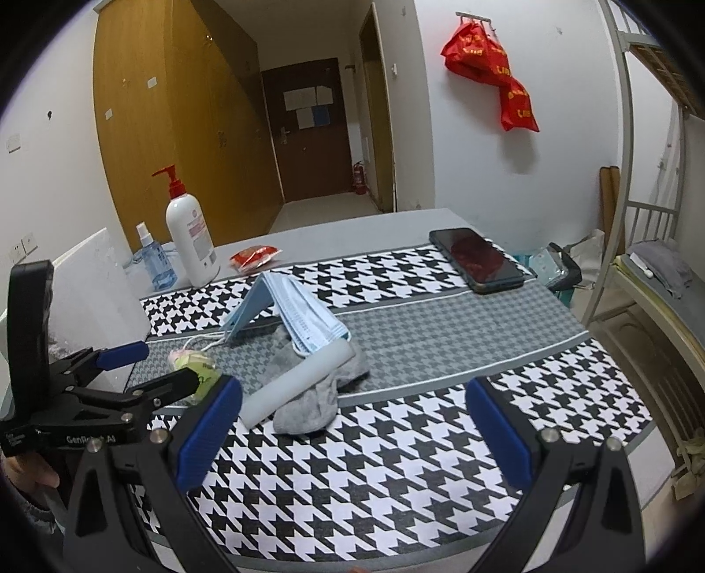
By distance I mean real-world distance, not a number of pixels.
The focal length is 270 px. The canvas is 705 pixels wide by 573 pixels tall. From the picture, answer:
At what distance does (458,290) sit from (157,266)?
19.13 inches

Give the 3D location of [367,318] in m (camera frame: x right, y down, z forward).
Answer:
(0.015, 0.019, 0.280)

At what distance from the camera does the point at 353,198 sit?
3412mm

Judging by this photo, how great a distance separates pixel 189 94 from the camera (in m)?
1.047

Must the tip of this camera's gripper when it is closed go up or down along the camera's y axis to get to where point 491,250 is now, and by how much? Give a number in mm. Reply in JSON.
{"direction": "up", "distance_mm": 106}

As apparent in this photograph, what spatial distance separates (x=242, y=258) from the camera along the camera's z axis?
0.401m

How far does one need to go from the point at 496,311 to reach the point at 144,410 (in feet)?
1.025

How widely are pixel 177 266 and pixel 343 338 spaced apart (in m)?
0.454

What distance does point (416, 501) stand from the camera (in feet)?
0.426

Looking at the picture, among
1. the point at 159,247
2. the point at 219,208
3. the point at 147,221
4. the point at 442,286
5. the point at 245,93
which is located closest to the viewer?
the point at 442,286

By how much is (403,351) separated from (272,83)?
13.165 ft

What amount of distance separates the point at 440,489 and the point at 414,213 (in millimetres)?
486

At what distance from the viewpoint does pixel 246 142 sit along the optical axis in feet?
7.135

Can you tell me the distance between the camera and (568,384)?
0.557 ft

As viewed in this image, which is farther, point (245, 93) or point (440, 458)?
point (245, 93)

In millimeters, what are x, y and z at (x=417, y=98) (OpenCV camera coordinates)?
(331, -1042, 1087)

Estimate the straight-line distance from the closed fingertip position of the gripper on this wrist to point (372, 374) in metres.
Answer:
0.095

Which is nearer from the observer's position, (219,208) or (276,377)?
(276,377)

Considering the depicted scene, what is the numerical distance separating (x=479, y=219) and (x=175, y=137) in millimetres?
1710

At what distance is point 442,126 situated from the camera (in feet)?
3.377

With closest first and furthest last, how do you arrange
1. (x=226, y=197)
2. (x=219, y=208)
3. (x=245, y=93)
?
(x=219, y=208)
(x=226, y=197)
(x=245, y=93)

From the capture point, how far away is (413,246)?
40.0cm

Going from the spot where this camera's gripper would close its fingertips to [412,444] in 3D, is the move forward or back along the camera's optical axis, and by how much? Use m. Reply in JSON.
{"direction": "forward", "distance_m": 0.035}

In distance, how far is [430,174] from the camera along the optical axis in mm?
1223

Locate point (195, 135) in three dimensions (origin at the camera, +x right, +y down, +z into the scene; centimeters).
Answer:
(-96.0, -100.1, 121.5)

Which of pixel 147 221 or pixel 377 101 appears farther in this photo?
pixel 377 101

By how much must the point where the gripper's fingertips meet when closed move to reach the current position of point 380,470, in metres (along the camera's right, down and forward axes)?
(0.016, 0.075, 0.022)
